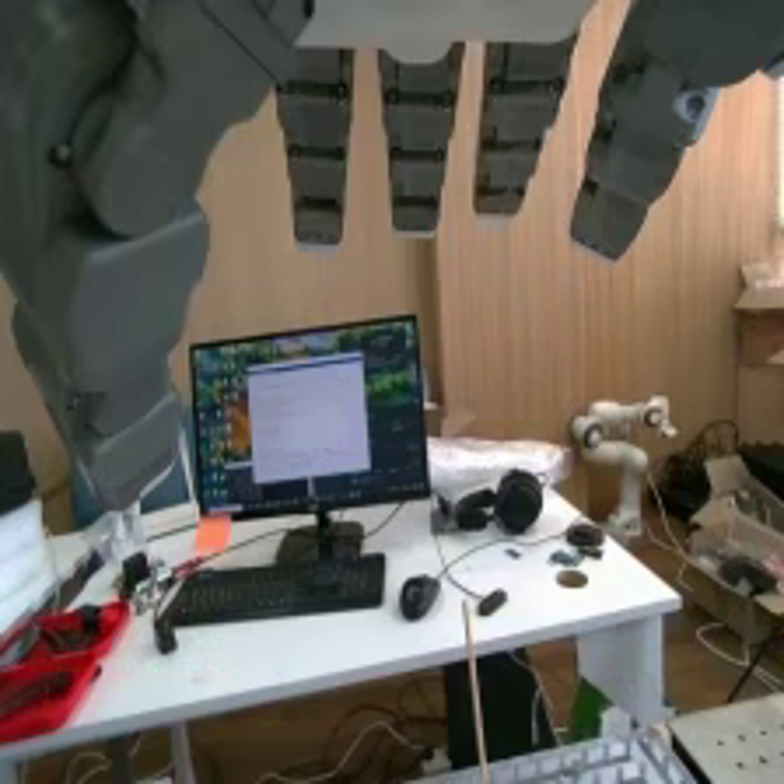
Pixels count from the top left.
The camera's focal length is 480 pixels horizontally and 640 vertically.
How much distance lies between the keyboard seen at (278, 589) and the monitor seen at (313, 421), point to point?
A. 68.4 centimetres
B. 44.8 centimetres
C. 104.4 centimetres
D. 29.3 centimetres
D
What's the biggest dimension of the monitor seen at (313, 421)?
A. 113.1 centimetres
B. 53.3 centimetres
B
